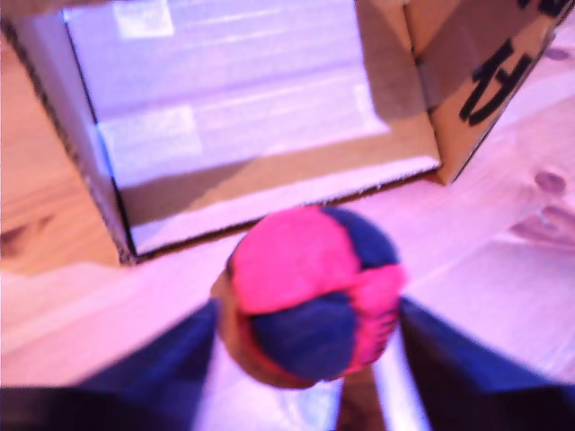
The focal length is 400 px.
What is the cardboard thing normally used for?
storing or shipping items
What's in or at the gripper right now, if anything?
a red and dark blue fabric ball
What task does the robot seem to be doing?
putting a ball in a box, or taking it out
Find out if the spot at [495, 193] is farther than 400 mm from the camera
no
